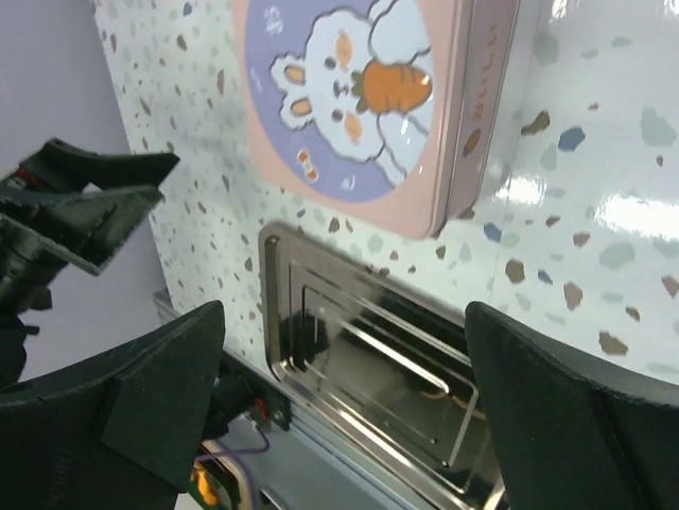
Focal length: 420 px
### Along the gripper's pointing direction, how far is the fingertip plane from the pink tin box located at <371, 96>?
15.2cm.

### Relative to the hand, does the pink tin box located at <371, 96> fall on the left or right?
Right.

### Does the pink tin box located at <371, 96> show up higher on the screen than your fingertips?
Yes.

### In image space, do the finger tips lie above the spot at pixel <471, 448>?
Yes.

